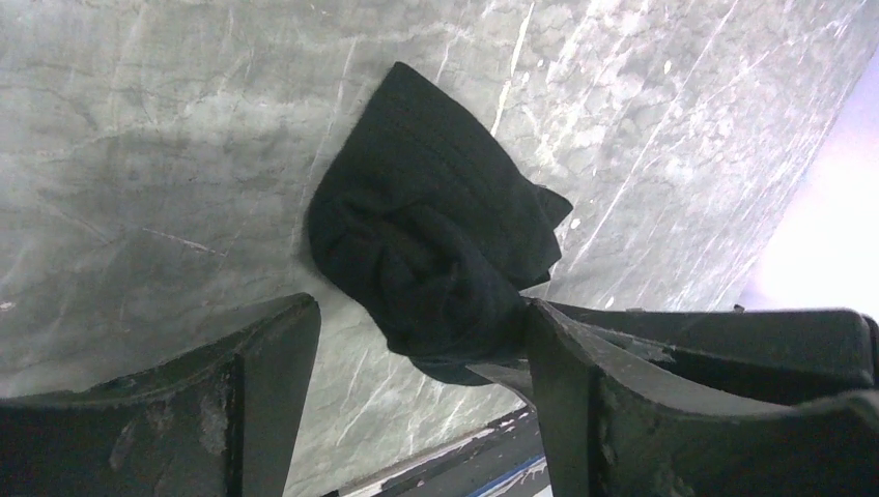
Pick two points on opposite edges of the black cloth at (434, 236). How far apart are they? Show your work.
Physical size ~ 7.7 cm
Opposite edges: (373, 318), (502, 148)
Size in pixels = sqrt((502 - 373)**2 + (318 - 148)**2) = 213 px
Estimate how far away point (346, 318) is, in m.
0.17
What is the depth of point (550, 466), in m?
0.11
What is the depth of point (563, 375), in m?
0.10
